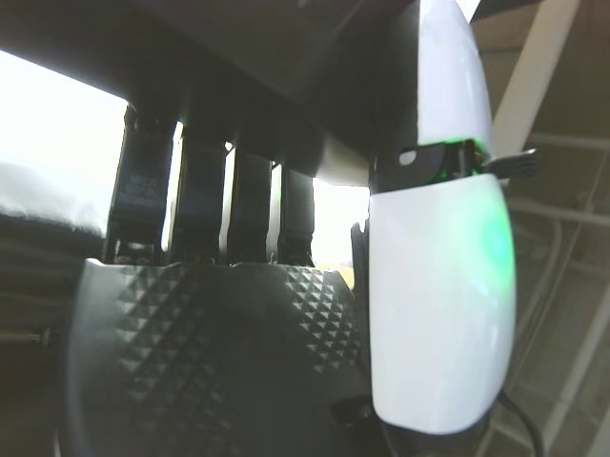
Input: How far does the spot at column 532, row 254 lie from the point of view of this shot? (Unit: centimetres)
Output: 218.8 centimetres
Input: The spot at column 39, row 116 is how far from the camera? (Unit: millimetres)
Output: 269 millimetres
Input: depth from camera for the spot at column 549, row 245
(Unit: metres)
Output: 2.140 metres
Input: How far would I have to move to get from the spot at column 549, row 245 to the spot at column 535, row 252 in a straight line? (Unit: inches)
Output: 3.9 inches
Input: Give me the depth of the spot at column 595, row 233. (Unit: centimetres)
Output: 200.5 centimetres
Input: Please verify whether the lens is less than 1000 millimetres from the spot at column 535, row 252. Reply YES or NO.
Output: NO
